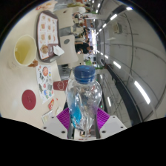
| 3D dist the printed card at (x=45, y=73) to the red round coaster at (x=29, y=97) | 18 cm. |
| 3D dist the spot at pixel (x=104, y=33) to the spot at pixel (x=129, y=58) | 420 cm. |
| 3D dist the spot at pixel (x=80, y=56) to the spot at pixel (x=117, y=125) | 175 cm. |
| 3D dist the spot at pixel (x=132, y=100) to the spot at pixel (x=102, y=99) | 437 cm. |
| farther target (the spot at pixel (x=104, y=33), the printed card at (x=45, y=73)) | The spot at pixel (x=104, y=33). |
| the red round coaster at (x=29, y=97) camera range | 20 cm. |
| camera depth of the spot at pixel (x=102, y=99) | 697 cm. |
